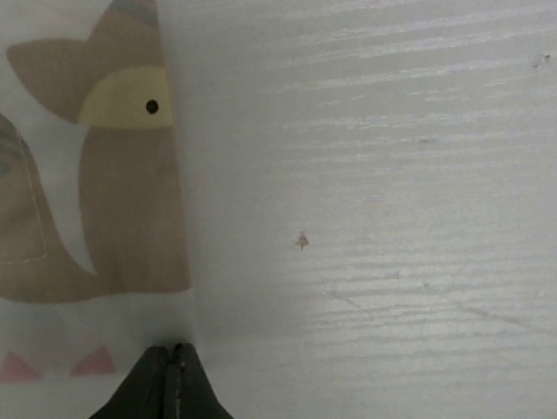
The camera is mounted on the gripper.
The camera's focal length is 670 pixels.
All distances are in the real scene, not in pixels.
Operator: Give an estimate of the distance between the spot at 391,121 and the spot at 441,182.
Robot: 1.7 cm
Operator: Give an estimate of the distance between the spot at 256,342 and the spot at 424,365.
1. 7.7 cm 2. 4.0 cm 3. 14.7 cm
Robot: 2.
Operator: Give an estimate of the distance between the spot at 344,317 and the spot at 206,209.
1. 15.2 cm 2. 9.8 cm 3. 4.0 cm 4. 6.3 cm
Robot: 3.
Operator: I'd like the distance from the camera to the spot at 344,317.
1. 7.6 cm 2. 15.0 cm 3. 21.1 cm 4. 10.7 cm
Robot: 2.
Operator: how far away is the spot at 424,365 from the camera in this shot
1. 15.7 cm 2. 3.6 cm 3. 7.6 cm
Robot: 1.
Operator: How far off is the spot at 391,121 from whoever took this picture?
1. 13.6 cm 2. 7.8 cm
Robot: 1.
